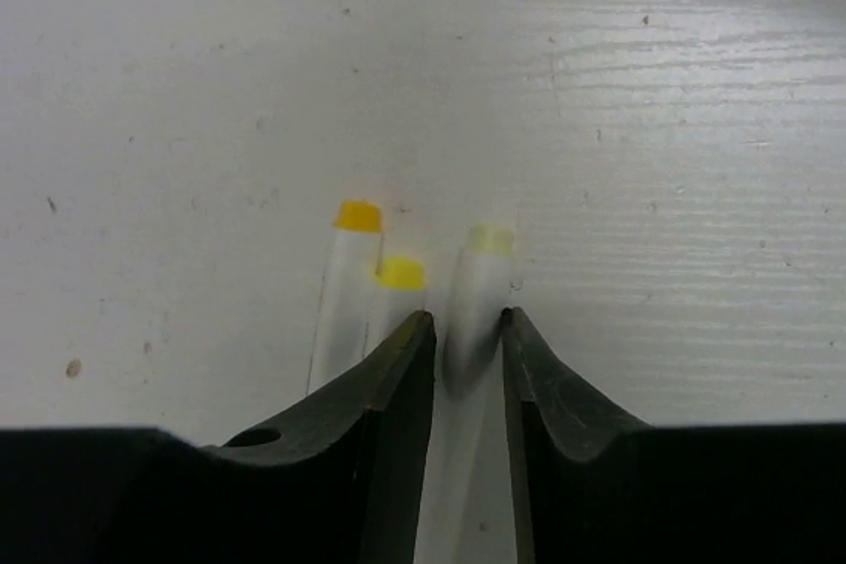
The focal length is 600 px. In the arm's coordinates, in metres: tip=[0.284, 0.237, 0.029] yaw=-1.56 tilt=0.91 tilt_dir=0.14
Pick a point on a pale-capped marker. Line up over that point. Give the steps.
Pale-capped marker: at (469, 324)
Where the gripper would land: (468, 322)
Error right in the image ≈ 0.000 m
Error up in the image ≈ -0.001 m
Image right, in the arm's axes = (cos(yaw), sin(yaw)) = (cos(-1.56), sin(-1.56)) = (0.011, -1.000)
Image up, in the arm's axes = (-sin(yaw), cos(yaw)) = (1.000, 0.011)
Move = error right × image right + error up × image up = 0.000 × (0.011, -1.000) + (-0.001) × (1.000, 0.011) = (-0.001, 0.000) m
Target = tip + move = (0.284, 0.237) + (-0.001, 0.000) = (0.283, 0.237) m
Distance to move = √((-0.001)² + 0.000²) = 0.001 m
Lined up already (within 0.02 m)? 0.001 < 0.02, so yes
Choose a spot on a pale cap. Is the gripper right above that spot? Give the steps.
Pale cap: at (492, 239)
Where the gripper would land: (468, 322)
Error right in the image ≈ 0.005 m
Error up in the image ≈ 0.020 m
Image right, in the arm's axes = (cos(yaw), sin(yaw)) = (cos(-1.56), sin(-1.56)) = (0.011, -1.000)
Image up, in the arm's axes = (-sin(yaw), cos(yaw)) = (1.000, 0.011)
Move = error right × image right + error up × image up = 0.005 × (0.011, -1.000) + 0.020 × (1.000, 0.011) = (0.020, -0.005) m
Target = tip + move = (0.284, 0.237) + (0.020, -0.005) = (0.304, 0.232) m
Distance to move = √(0.020² + (-0.005)²) = 0.021 m
Lined up (within 0.02 m)? 0.021 ≥ 0.02, so no
